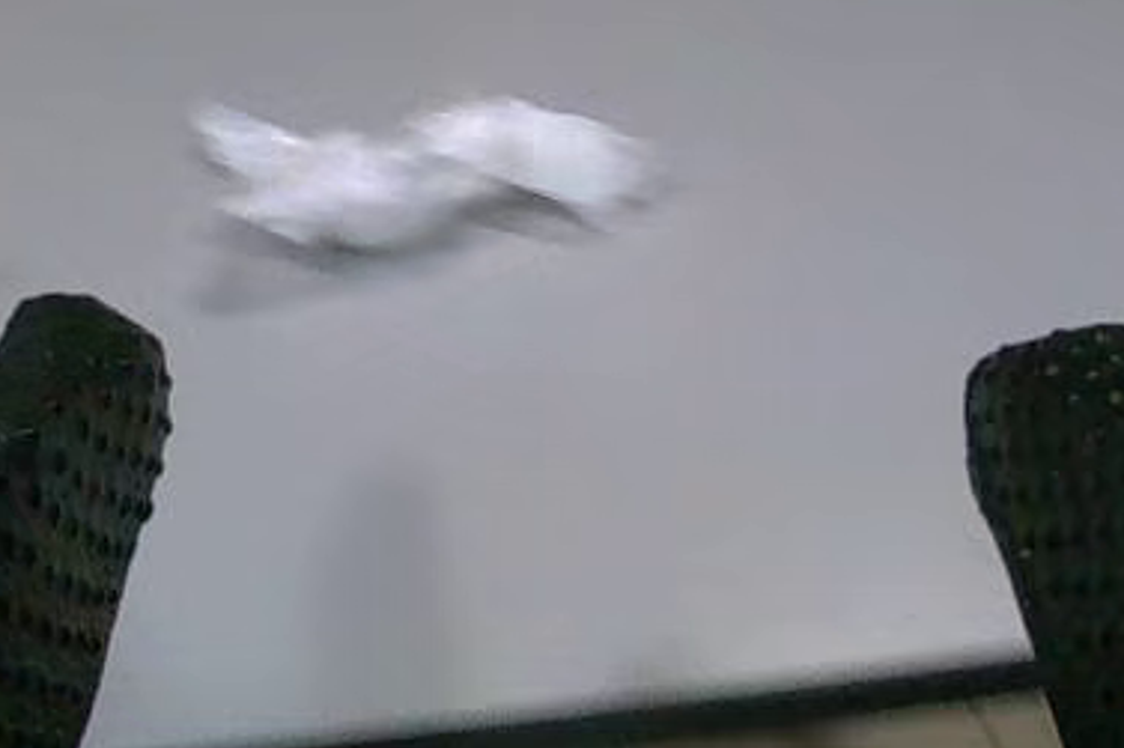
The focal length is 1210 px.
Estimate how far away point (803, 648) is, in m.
0.188
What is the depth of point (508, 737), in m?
0.185
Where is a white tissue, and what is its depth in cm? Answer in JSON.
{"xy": [362, 192], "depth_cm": 28.7}
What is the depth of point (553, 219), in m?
0.287
